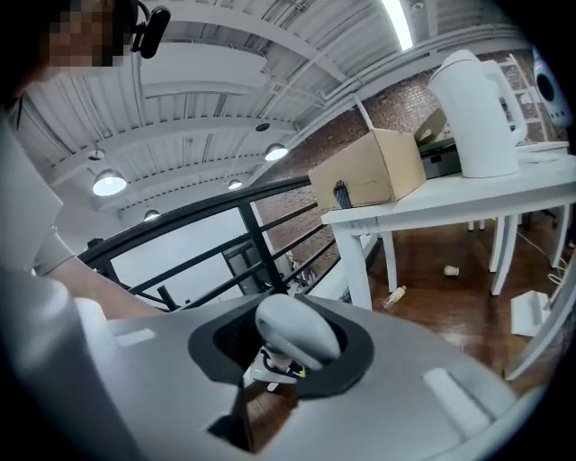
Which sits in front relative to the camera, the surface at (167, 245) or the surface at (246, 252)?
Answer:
The surface at (167, 245)
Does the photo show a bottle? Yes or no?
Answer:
Yes
